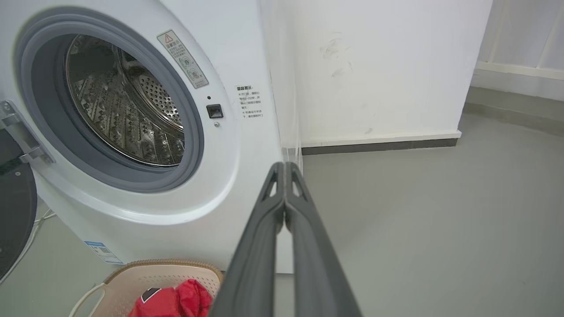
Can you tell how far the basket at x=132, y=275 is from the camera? 20.2 in.
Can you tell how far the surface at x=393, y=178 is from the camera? 33.4 in.
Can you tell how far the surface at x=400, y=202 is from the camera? 29.3 in.
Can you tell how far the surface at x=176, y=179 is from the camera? 17.1 in.
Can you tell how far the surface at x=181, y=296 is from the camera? 19.5 in.
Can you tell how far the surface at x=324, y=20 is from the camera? 29.2 in.
